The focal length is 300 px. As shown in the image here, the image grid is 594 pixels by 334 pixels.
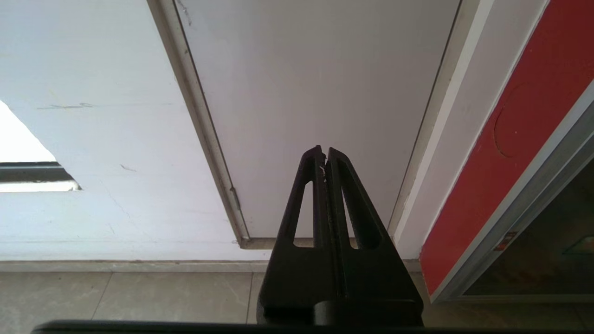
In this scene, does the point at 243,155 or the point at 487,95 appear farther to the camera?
the point at 243,155

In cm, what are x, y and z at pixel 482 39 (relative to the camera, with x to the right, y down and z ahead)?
(32.9, -22.9, 53.6)

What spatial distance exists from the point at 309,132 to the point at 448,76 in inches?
12.58

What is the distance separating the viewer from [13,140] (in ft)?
2.746

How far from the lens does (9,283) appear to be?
1.244 m

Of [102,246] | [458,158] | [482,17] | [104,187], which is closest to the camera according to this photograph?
[482,17]

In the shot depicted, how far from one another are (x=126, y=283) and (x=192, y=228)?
48.0 cm

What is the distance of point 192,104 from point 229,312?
0.826 meters

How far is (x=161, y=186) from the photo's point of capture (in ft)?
2.789

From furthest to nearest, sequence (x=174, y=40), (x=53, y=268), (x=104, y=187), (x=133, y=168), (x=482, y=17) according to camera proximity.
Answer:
(x=53, y=268), (x=104, y=187), (x=133, y=168), (x=174, y=40), (x=482, y=17)

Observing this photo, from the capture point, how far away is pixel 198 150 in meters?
0.744

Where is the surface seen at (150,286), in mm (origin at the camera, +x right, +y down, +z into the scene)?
(-597, 479, 1202)

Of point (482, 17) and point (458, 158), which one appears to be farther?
point (458, 158)

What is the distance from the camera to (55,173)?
2.915 ft

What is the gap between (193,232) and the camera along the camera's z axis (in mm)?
1034

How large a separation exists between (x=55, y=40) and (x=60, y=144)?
0.985ft

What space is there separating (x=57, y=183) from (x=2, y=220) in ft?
1.148

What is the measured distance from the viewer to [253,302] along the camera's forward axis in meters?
1.137

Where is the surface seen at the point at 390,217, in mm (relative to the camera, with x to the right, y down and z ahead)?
(304, 163, 1001)

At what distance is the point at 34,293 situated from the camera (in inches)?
47.55

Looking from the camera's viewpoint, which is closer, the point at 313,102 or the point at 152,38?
the point at 152,38

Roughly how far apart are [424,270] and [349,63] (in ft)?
2.574

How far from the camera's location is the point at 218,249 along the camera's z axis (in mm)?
1122
